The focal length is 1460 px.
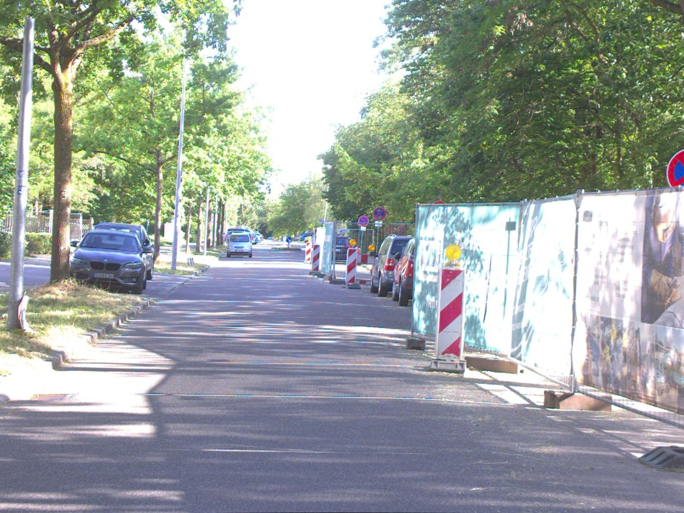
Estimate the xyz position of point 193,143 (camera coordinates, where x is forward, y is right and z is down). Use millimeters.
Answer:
(58823, -5970, -4520)

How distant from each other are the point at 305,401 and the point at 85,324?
8.65m

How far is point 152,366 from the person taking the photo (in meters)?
16.6

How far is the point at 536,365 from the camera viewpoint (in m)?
16.1

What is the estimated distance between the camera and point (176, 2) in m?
30.9

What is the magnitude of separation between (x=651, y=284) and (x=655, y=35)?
16628 millimetres

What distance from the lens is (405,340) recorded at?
2151cm

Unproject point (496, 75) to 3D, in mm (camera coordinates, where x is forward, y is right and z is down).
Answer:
(34748, 3660, -4252)

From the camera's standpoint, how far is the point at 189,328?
903 inches

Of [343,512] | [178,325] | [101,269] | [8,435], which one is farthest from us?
[101,269]

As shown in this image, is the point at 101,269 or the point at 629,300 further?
the point at 101,269

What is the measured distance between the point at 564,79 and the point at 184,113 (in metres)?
27.2

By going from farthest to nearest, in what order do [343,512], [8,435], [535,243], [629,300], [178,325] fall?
[178,325]
[535,243]
[629,300]
[8,435]
[343,512]

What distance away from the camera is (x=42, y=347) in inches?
663

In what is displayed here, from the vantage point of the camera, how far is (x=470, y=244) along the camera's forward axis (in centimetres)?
1899

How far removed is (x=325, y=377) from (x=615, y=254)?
3.99 m

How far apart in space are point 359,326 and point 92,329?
5596mm

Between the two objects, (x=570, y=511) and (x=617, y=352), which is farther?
(x=617, y=352)

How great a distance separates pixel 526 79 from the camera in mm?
33404

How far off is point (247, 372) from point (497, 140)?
58.1 ft

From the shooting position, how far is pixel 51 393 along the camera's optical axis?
45.4ft

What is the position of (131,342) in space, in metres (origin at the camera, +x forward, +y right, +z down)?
(19.94, -2.87, 1.17)

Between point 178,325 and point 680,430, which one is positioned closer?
point 680,430
